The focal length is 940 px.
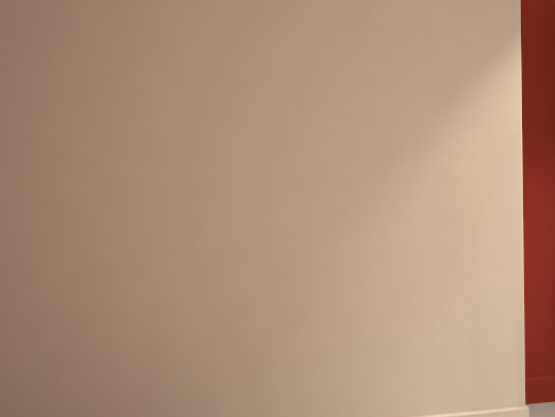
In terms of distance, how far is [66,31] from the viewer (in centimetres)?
433

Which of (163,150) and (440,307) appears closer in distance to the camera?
(163,150)

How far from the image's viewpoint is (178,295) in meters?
4.55

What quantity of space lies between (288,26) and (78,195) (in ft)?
4.16

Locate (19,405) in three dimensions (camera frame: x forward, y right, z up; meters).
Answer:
(4.51, -1.21, -0.92)

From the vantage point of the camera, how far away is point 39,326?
448 centimetres

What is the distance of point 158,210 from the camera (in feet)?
14.7

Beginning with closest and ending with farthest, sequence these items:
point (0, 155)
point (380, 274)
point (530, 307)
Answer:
1. point (0, 155)
2. point (380, 274)
3. point (530, 307)

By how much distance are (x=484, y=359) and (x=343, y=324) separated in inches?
30.1

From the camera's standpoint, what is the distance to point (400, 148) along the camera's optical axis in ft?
15.1

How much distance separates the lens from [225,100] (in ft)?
14.7

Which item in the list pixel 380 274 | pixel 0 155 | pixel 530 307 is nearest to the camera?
pixel 0 155

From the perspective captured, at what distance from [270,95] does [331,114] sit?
0.31 meters

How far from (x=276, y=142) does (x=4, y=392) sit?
1728 millimetres

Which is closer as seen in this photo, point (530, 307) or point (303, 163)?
point (303, 163)

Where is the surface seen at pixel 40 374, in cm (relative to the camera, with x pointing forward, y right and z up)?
(450, -111, -78)

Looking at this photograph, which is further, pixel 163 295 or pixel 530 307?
pixel 530 307

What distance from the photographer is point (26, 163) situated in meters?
4.38

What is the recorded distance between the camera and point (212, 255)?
4550 millimetres

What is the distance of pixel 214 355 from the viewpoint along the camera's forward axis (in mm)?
4612

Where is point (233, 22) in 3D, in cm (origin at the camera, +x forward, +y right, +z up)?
(443, -21, 88)

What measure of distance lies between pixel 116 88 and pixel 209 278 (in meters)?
1.00

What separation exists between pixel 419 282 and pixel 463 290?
23 centimetres
